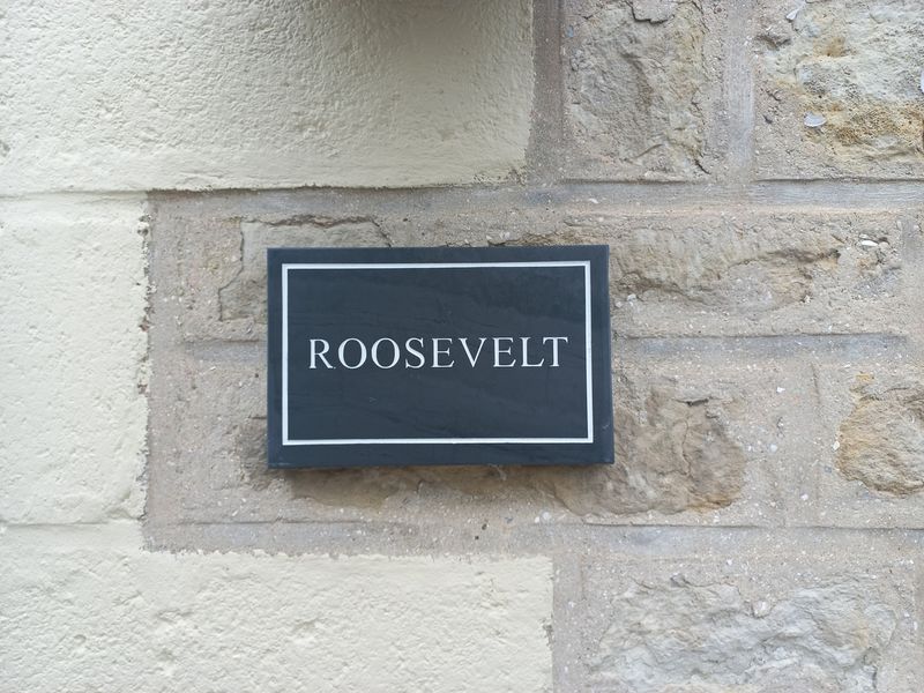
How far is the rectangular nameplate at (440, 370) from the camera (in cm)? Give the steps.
Endpoints: (268, 359), (610, 354)
True size ≈ 29.4 cm
Size in pixels = √((610 − 268)² + (359 − 354)²) = 342 px
Focal length ≈ 670 px
Distance from the camera = focal length × true size ÷ size in pixels = 670 × 29.4 ÷ 342 = 57.6 cm
